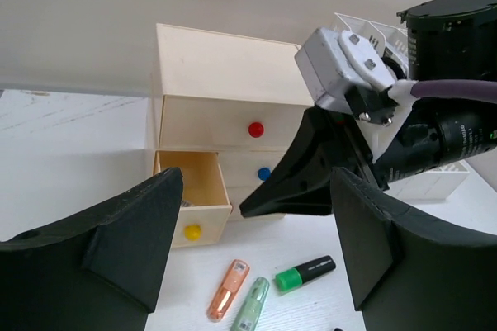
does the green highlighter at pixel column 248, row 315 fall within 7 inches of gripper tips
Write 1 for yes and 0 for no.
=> 0
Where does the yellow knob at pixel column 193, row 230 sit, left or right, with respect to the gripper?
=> To center on the yellow knob at pixel column 193, row 230, the arm must translate left.
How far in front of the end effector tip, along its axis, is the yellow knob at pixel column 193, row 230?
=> Depth-wise, along the approach, the yellow knob at pixel column 193, row 230 lies in front of the fingers by 63 millimeters.
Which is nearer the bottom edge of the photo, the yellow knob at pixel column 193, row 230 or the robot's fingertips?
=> The yellow knob at pixel column 193, row 230 is closer to the bottom edge than the robot's fingertips.
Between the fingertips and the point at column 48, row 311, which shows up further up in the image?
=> The fingertips are further up in the image.
